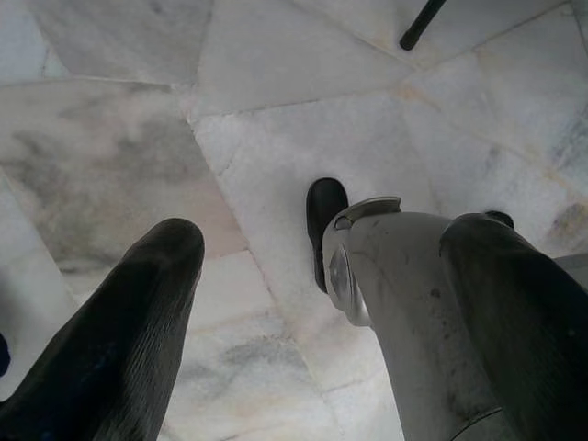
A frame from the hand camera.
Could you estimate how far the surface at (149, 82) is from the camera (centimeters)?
54.5 cm
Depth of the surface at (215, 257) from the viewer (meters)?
0.587 m
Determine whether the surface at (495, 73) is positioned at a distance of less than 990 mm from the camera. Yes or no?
Yes
